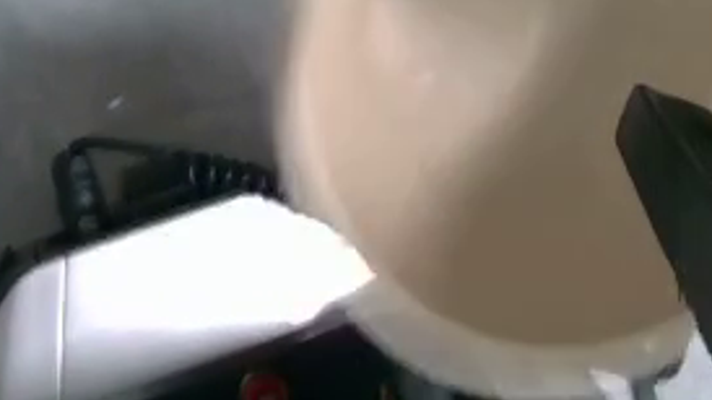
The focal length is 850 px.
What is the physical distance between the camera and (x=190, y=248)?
0.479 metres

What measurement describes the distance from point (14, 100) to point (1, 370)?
0.274 m

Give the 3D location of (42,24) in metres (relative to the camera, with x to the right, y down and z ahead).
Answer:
(-0.253, -0.142, 0.651)

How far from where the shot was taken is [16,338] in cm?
45.4

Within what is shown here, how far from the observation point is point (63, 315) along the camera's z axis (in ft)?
1.508

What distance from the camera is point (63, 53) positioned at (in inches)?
26.03

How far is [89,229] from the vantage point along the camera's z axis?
477 mm

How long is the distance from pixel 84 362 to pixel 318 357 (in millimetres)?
142

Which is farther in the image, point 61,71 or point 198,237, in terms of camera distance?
point 61,71

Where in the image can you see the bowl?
(562, 123)

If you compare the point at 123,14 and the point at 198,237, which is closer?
the point at 198,237

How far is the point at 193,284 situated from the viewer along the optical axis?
0.484 m

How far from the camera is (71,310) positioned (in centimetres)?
46.1

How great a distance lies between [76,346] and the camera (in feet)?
1.526

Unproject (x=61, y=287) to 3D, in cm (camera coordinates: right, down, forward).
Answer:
(-16.4, 4.8, 45.7)

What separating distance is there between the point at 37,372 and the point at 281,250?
0.508 feet

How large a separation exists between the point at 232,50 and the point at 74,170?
0.270 m
